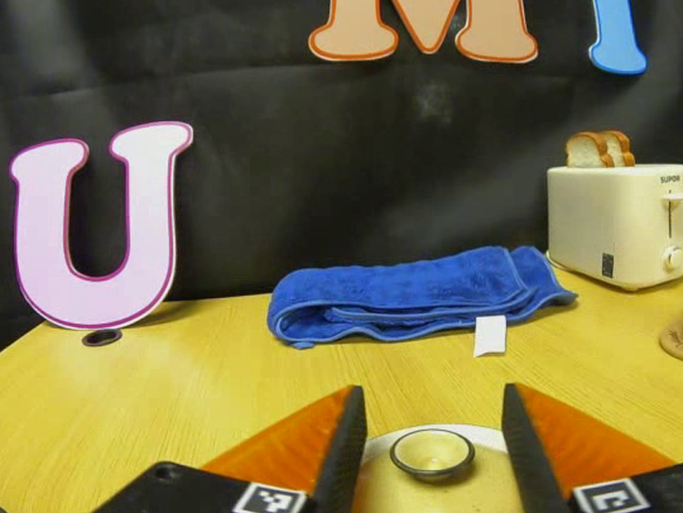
Now determine: point (229, 4) or point (100, 244), which is farther from the camera?
Options: point (100, 244) | point (229, 4)
point (100, 244)
What's the depth of point (474, 334) in this frame?
Options: 43 cm | 21 cm | 90 cm
43 cm
Point (157, 140) — depth?
Options: 11 cm | 60 cm | 34 cm | 19 cm
60 cm
Need depth of point (139, 34) from the camera.
Options: 53 cm | 104 cm
53 cm
What's the camera depth reading for point (145, 247)?
Options: 28 cm | 58 cm | 13 cm | 6 cm
58 cm
How distant is point (100, 244) from point (474, 334)?
Options: 9 cm | 33 cm | 62 cm | 18 cm
62 cm
What depth does the camera see point (144, 147) at?
Options: 30 cm | 237 cm | 60 cm | 119 cm
60 cm
